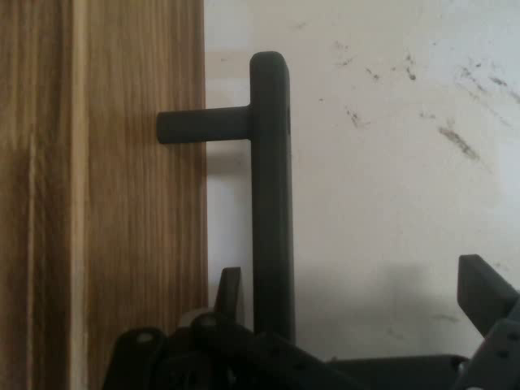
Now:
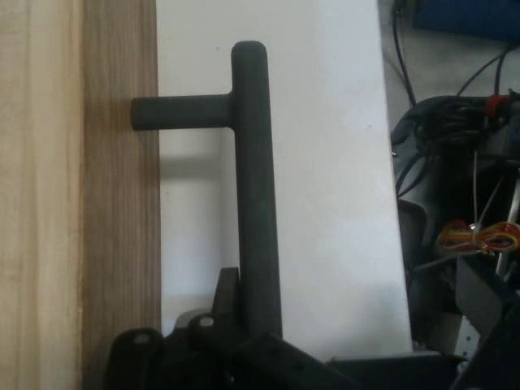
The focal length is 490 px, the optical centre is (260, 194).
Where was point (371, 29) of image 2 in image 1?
out of view
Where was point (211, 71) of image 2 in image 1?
out of view
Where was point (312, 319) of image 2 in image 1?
out of view
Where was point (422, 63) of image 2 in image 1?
out of view
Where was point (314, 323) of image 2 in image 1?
out of view
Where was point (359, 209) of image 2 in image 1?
out of view
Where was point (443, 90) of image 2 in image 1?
out of view
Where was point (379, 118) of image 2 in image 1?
out of view
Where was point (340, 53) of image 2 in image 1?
out of view
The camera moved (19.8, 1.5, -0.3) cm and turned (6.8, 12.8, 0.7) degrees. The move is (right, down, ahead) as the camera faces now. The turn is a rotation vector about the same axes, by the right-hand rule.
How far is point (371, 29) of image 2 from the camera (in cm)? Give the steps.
In image 1: out of view, so can't triangulate
Depth by eye ≈ 28.2 cm
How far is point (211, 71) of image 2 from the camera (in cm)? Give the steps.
In image 1: out of view, so can't triangulate
Depth by eye ≈ 27.7 cm
